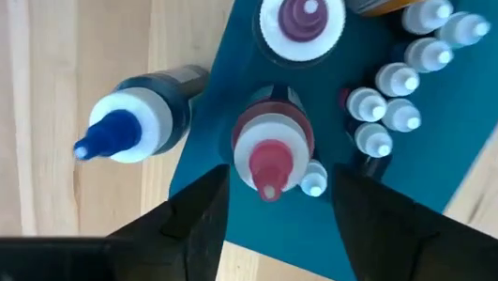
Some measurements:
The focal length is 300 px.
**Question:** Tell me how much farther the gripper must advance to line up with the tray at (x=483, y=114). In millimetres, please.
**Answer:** 52 millimetres.

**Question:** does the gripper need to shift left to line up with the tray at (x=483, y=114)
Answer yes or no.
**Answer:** No.

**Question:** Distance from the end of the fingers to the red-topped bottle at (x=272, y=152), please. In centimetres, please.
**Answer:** 1.5 centimetres.

